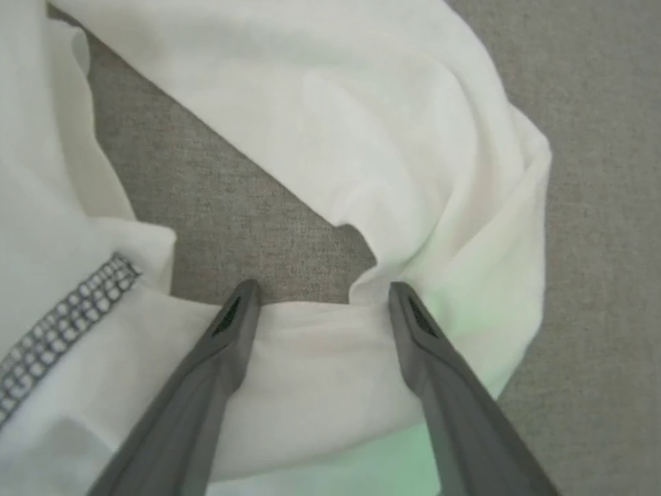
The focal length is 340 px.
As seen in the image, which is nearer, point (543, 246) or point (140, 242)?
point (140, 242)

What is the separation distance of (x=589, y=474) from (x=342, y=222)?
127mm

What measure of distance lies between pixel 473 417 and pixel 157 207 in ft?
0.315

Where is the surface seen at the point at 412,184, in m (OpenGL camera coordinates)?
(0.025, 0.020, -0.106)

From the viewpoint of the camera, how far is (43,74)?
8.3 cm

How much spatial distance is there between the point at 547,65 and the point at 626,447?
155mm

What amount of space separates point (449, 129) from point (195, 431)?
0.365ft

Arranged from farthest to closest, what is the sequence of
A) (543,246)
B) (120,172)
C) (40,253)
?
(543,246) → (120,172) → (40,253)

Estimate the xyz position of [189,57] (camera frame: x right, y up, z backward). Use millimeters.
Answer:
(-44, 59, -104)

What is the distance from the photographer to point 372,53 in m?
0.111

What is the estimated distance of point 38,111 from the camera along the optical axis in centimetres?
8.1

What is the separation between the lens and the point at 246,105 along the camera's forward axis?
10.7cm

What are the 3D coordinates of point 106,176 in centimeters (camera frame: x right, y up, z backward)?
(-6.4, 2.0, -9.4)

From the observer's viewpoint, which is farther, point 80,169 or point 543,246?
point 543,246

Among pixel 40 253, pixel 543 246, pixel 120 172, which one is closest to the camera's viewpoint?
pixel 40 253

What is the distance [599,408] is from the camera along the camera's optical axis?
0.404 ft

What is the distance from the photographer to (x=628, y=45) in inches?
6.38

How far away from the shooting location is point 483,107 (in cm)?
11.9

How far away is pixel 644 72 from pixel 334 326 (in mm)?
199

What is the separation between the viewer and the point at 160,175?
0.329ft

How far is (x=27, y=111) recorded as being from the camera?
81 millimetres

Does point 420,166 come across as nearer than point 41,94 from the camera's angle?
No

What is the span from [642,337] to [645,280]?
0.92 inches
